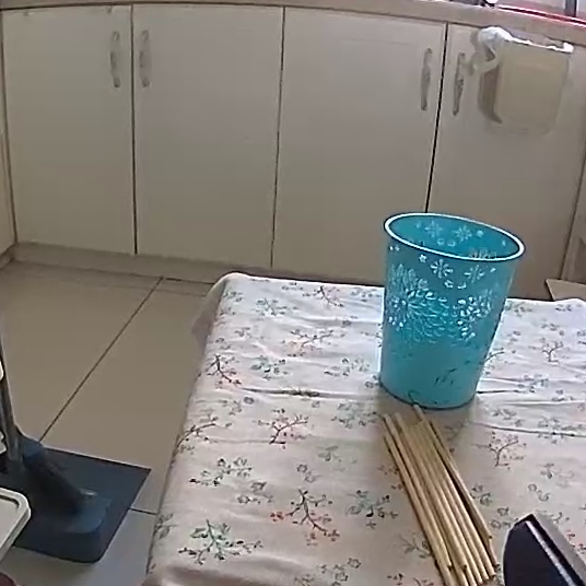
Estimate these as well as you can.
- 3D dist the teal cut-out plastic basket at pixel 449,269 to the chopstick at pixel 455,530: 21.9 cm.
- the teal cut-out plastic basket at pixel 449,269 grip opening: 11.2 cm.
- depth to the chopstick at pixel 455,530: 48.7 cm.
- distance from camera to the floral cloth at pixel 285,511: 50.6 cm.
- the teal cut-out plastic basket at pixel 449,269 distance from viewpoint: 55.6 cm.
